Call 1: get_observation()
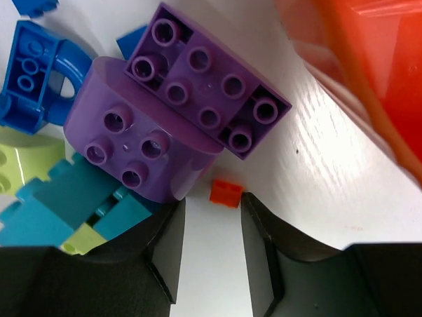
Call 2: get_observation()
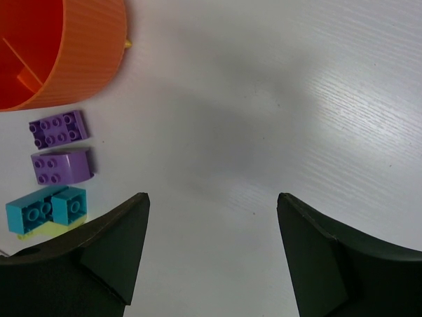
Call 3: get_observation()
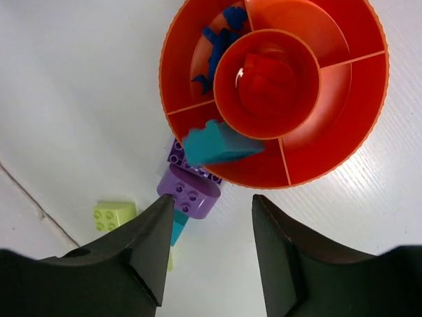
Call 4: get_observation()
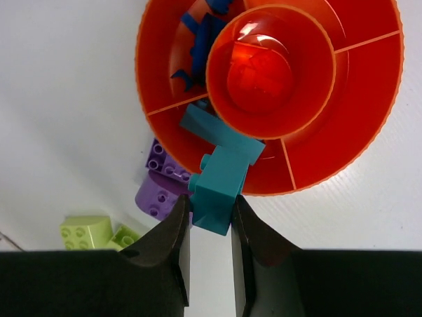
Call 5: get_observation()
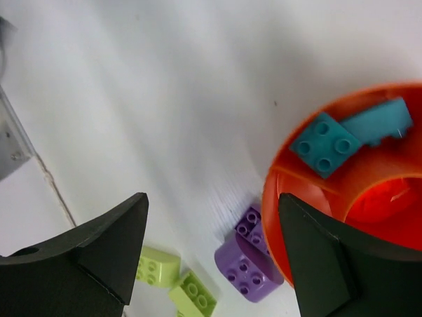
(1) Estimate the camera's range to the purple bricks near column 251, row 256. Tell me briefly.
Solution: Approximately 24.6 cm.
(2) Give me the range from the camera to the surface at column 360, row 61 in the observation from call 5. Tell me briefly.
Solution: 22.0 cm from the camera.
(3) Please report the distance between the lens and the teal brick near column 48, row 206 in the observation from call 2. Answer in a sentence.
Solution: The depth is 30.5 cm.
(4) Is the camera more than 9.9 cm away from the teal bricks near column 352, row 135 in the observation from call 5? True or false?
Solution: True.
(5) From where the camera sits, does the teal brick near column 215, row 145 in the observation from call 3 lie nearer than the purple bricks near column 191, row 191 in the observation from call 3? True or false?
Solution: True.
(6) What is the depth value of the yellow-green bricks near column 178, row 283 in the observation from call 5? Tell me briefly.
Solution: 28.8 cm, roughly.
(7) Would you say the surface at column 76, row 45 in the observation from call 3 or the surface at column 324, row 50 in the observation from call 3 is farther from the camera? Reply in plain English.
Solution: Farther: the surface at column 76, row 45 in the observation from call 3
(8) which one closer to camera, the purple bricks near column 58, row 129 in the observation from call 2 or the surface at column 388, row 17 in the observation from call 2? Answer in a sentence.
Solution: The surface at column 388, row 17 in the observation from call 2 is closest.
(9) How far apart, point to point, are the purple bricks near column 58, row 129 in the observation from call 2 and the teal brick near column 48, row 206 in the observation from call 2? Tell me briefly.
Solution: Approximately 8.7 cm.
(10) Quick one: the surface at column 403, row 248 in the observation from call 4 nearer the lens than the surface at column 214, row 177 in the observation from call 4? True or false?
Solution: False.
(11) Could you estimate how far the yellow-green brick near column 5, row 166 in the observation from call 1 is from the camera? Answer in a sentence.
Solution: I'd say 14.3 cm.
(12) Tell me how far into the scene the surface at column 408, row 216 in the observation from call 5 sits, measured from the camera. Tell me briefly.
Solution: 18.3 cm, roughly.
